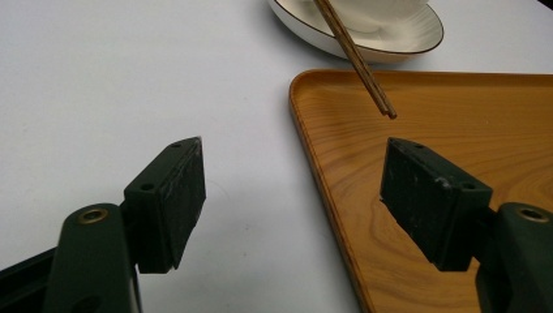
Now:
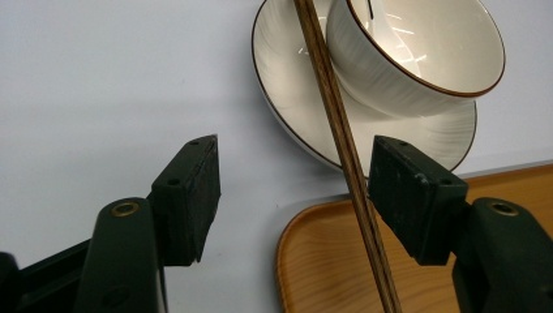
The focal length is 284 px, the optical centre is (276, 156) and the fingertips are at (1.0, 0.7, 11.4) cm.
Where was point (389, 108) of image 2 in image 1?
[376, 15]
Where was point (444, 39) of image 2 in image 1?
out of view
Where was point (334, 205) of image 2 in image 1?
[335, 72]
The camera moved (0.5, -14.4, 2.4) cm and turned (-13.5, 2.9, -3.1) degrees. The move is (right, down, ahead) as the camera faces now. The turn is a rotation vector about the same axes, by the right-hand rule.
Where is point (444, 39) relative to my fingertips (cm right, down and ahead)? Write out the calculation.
In image 1: out of view, so can't triangulate
Depth by eye ≈ 20.2 cm
Right of the camera = (x - centre x) × depth / focal length = (444 - 276) × 20.2 / 284 = 11.9 cm
Down from the camera = (y - centre y) × depth / focal length = (39 - 156) × 20.2 / 284 = -8.3 cm
Offset = (right, down, depth) - fingertips = (11.9, -8.3, 20.2) - (1.0, 0.7, 11.4) = (10.9, -9.0, 8.8) cm
Is that point where the fingertips would close? no
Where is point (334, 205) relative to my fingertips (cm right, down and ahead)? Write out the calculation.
In image 1: (335, 72)
Lens distortion: small
Corrected for the turn = (335, 72) rotated by (13.5, -2.9, 3.1) degrees = (332, -3)
Parallax in y = -3 - 205 = -208 px
Pixels from centre = -3 - 156 = -159 px
Depth = (focal length × move down - pixels from centre × move ahead) / parallax = (284 × (-14.4) - (-159) × 2.4) / (-208) = (-4089.6 - (-381.6)) / (-208) = -3708 / (-208) = 17.8 cm
Right of the camera = (x - centre x) × depth / focal length = (334 - 276) × 17.8 / 284 = 3.6 cm
Down from the camera = (y - centre y) × depth / focal length = (205 - 156) × 17.8 / 284 = 3.1 cm
Offset = (right, down, depth) - fingertips = (3.6, 3.1, 17.8) - (1.0, 0.7, 11.4) = (2.6, 2.4, 6.4) cm
Is that point where the fingertips would close? no
